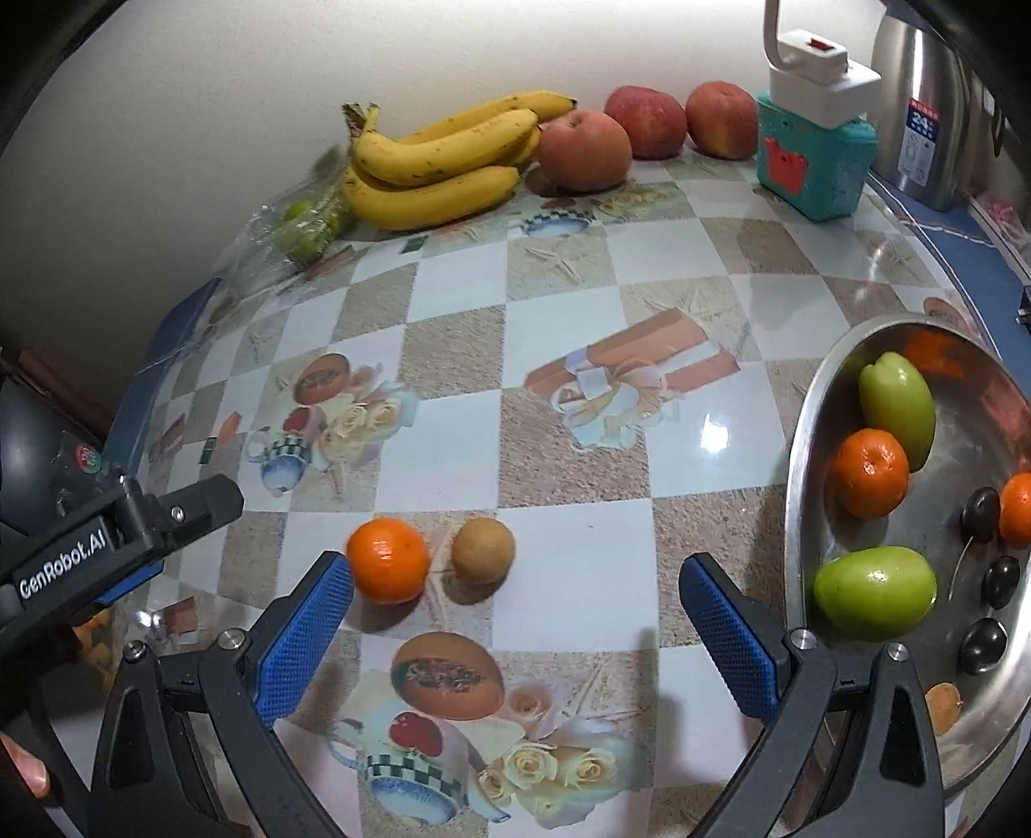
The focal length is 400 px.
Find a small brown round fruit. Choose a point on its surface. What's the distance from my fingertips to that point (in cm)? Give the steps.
Where the fingertips would meet: pixel (516, 552), depth ≈ 12.9 cm
Small brown round fruit: pixel (482, 552), depth ≈ 14.5 cm
Forward = object depth - fingertip depth = 14.5 - 12.9 = 1.6 cm
Right of the fingertips ≈ -1.3 cm
Down from the fingertips ≈ 0.5 cm
Total distance = sqrt(forward^2 + right^2 + down^2) = sqrt(1.6^2 + (-1.3)^2 + 0.5^2) = 2.1 cm
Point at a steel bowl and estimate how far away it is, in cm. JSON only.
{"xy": [799, 445], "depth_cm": 11.5}
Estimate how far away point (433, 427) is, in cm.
20.1
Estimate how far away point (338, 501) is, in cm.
20.0
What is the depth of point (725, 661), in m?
0.075
